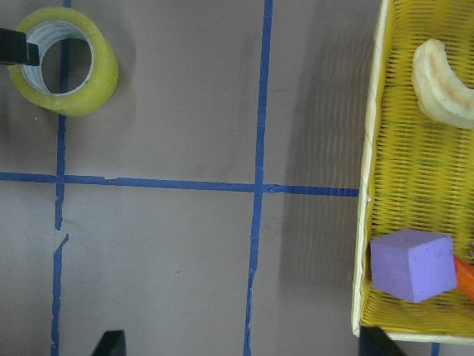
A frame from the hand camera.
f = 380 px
If we only count the gripper's forward direction, how far is the tape at (49, 25) from the fingertips?
~27.9 centimetres
Does the tape at (49, 25) lie on the left-hand or right-hand side of the gripper?
left
